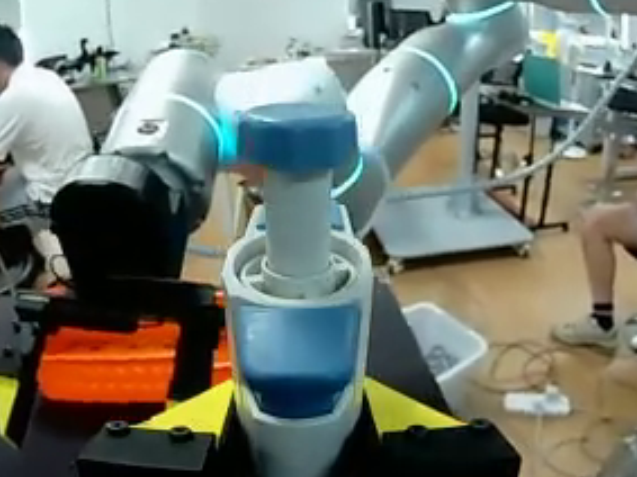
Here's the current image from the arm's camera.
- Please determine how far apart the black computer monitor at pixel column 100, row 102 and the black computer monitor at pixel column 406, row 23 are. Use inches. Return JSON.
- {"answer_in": 129.2}
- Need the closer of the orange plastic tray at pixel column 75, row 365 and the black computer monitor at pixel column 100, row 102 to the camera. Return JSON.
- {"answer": "orange plastic tray"}
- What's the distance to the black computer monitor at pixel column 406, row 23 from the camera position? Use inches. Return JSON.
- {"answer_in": 192.2}
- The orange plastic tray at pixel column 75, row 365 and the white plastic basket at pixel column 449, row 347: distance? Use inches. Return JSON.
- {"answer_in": 48.4}
